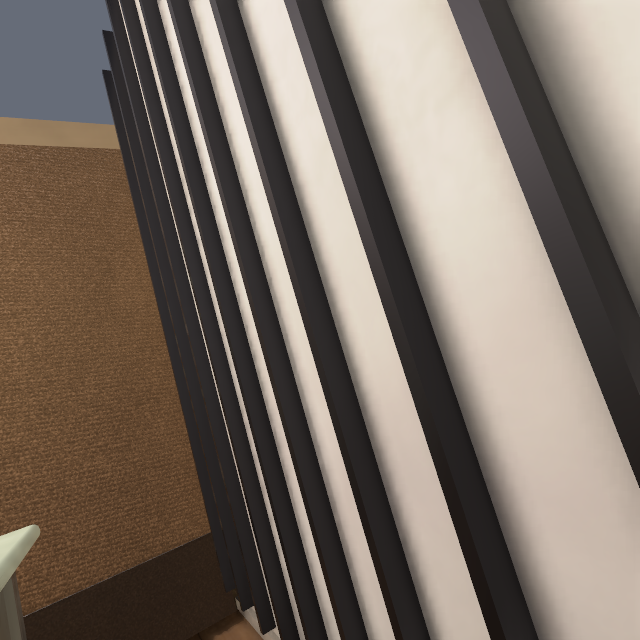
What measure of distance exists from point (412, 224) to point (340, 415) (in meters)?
0.243

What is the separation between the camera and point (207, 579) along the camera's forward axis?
1.651m

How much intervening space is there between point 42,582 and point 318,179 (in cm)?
174.0

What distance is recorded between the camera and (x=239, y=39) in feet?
1.895

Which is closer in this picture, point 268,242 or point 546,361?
point 546,361

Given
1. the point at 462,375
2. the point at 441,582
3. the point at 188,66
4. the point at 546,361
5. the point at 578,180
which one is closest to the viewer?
the point at 578,180

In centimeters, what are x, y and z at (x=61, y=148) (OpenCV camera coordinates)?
(-119.0, -79.0, 185.0)

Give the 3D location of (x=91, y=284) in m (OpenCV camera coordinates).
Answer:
(-0.998, -0.155, 1.754)

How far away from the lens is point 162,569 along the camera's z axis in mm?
1589

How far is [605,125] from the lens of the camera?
23.8 centimetres

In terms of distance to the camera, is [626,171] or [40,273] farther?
[40,273]

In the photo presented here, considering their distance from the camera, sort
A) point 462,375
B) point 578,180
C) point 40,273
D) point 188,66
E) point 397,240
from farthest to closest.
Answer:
point 40,273 > point 188,66 > point 397,240 > point 462,375 > point 578,180

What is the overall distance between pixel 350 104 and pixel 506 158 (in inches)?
7.44

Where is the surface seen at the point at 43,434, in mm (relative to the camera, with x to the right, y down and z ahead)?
(-1057, 438, 1535)

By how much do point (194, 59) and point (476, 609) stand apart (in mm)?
910

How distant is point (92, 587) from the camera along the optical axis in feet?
4.838

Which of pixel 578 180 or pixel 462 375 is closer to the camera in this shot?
pixel 578 180

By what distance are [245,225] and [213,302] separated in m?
0.319

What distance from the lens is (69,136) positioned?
200.0 cm

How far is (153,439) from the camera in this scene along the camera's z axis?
170.4 cm

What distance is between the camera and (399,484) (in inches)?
18.32

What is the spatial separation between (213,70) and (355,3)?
1.359ft

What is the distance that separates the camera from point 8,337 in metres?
1.566
